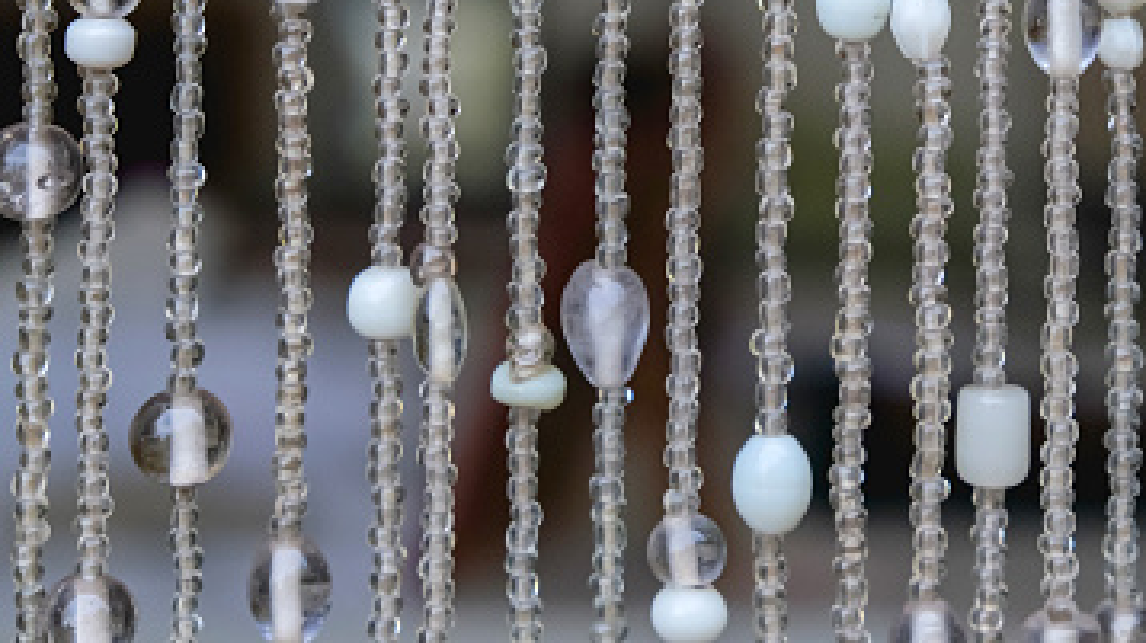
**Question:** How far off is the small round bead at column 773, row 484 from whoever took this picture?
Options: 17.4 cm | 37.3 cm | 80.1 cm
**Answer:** 37.3 cm

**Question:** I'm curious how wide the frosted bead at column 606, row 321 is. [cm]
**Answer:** 0.9 cm

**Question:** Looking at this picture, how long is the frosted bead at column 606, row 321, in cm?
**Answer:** 1.4 cm

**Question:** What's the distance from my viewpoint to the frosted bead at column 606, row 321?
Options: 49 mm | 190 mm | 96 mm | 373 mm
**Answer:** 373 mm

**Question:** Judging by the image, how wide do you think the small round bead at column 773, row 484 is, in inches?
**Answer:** 0.4 in

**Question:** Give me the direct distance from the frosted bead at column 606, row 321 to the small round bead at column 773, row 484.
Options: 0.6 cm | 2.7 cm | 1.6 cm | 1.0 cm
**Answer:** 2.7 cm

